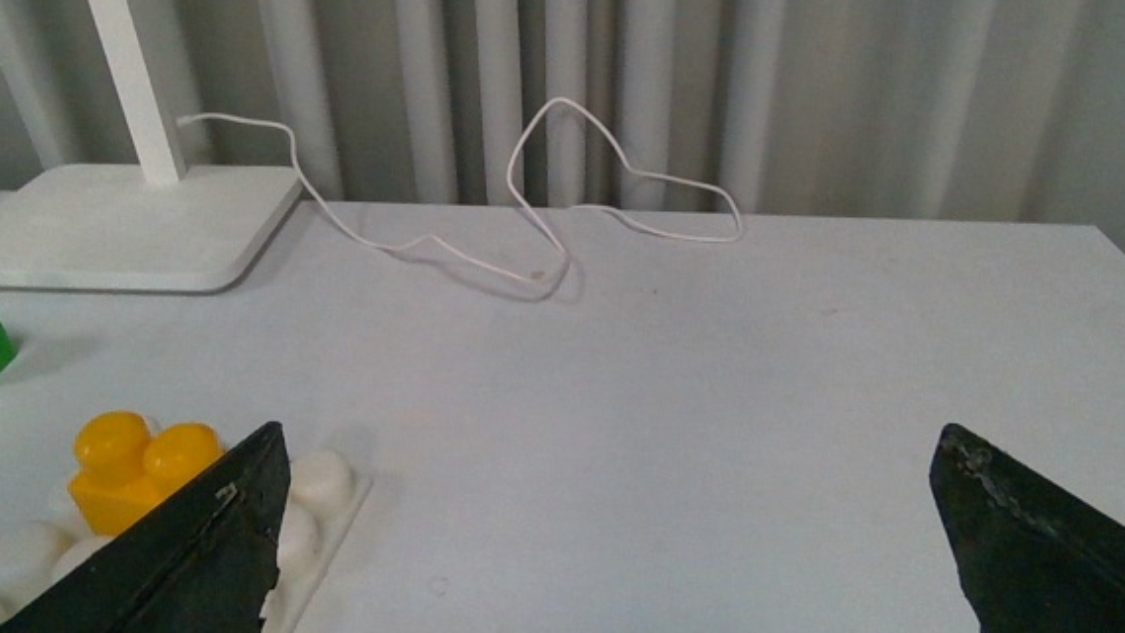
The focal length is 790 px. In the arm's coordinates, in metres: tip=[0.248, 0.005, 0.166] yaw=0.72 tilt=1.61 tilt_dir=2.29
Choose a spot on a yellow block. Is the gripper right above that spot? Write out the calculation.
Yellow block: pixel (131, 469)
Going straight down, the gripper lands: below the picture
Error right in the picture ~ -0.163 m
Error up in the picture ~ 0.147 m
Picture right, in the arm's axes = (cos(yaw), sin(yaw)) = (cos(0.72), sin(0.72)) = (0.752, 0.659)
Picture up, in the arm's axes = (-sin(yaw), cos(yaw)) = (-0.659, 0.752)
Move = error right * picture right + error up * picture up = -0.163 * (0.752, 0.659) + 0.147 * (-0.659, 0.752) = (-0.219, 0.003) m
Target = tip + move = (0.248, 0.005) + (-0.219, 0.003) = (0.029, 0.008) m
Length of the move = sqrt((-0.219)**2 + 0.003**2) = 0.219 m
Lined up (within 0.02 m)? 0.219 >= 0.02, so no
